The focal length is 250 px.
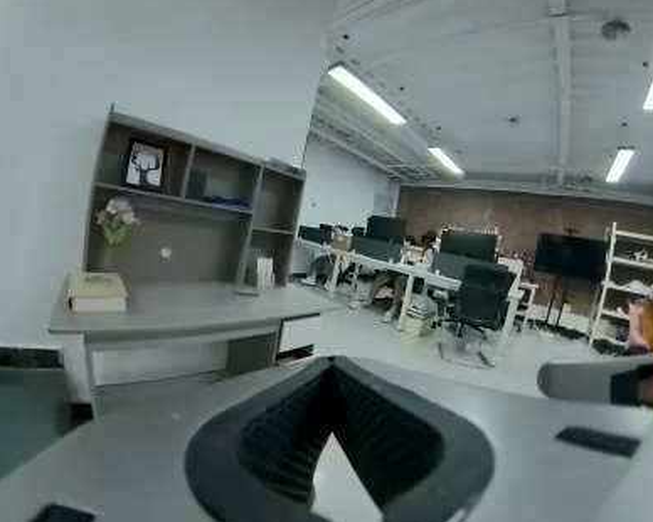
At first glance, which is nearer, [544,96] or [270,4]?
[270,4]

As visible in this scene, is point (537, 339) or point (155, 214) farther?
point (537, 339)

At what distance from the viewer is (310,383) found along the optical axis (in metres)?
0.09

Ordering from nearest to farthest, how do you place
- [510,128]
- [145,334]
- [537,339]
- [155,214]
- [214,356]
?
1. [145,334]
2. [155,214]
3. [214,356]
4. [510,128]
5. [537,339]

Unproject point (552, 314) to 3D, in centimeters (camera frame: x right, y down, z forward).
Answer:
(407.9, 105.5, 372.5)

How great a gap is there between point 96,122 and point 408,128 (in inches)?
143.99

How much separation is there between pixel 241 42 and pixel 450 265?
2.63m

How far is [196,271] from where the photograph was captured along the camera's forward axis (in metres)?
1.06

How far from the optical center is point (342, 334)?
259.1 cm

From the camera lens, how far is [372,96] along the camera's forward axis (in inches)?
87.44

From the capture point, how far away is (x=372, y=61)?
2084mm

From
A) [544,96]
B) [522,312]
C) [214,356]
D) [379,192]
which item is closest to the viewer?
[214,356]

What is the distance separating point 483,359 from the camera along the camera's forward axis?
7.786ft

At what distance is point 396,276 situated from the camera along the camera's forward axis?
362.2 centimetres

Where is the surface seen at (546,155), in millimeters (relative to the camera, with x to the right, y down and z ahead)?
(3578, -1614, 3147)

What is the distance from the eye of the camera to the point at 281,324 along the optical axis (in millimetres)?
931

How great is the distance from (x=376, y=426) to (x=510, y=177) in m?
5.84

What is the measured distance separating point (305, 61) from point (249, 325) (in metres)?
1.40

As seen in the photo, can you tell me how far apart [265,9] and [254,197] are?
40.19 inches

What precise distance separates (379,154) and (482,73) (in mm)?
2848

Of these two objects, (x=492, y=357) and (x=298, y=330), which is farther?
(x=492, y=357)

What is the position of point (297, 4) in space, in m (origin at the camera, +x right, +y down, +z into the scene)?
(-0.166, -1.457, 1.027)

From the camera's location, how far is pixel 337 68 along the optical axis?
1850mm
